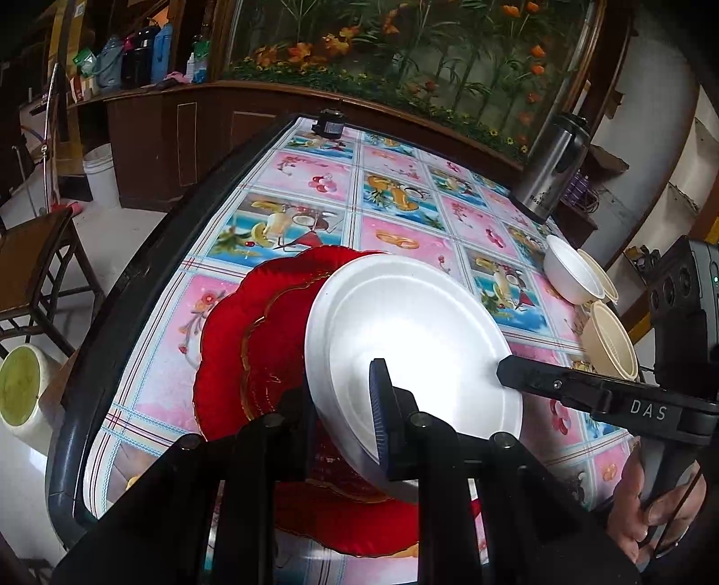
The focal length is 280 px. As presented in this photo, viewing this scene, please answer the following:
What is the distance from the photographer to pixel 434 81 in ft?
3.327

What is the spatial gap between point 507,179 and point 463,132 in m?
0.366

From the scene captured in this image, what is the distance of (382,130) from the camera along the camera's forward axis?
1144mm

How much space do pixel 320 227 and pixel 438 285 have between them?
0.573 feet

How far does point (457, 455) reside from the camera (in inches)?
2.42

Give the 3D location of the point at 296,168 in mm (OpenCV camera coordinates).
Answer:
(-74, -190, 383)

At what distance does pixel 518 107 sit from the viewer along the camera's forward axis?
103.4 centimetres

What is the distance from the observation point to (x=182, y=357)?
16.6cm

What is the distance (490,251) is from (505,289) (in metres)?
0.079

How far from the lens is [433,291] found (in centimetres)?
16.5

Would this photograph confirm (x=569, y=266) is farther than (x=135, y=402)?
Yes

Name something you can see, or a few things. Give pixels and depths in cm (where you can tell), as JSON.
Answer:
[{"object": "steel thermos", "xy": [555, 168], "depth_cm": 46.5}, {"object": "white foam bowl", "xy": [568, 269]}, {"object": "floral tablecloth", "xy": [404, 189], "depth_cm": 42.7}, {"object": "red glass plates", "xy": [252, 355]}, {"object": "white foam plate", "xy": [414, 333], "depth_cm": 16.3}]

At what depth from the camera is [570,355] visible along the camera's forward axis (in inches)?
11.01

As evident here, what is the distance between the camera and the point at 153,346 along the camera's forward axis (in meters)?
0.163

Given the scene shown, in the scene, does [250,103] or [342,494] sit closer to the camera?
[342,494]

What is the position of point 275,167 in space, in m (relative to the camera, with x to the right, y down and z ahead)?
(-0.104, -0.189, 0.372)

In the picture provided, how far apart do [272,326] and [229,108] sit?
54.33 inches

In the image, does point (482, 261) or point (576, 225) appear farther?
point (576, 225)
